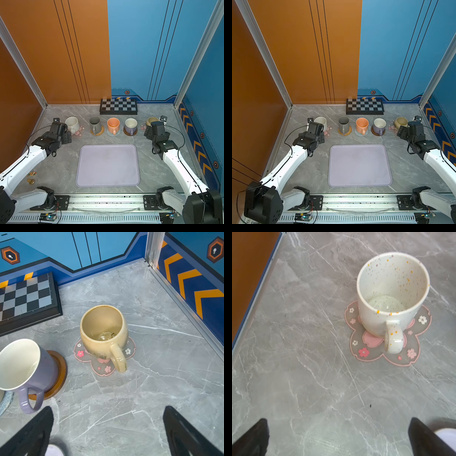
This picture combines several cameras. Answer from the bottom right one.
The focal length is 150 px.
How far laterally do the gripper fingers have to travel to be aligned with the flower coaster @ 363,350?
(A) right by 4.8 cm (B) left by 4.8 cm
A
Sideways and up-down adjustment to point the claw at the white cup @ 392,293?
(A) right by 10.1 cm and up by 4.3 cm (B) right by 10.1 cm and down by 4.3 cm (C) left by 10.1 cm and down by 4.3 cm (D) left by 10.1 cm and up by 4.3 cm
A
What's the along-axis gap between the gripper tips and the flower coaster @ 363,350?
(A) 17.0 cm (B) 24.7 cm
A
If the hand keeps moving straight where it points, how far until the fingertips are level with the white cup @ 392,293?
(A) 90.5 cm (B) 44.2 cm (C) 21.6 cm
C
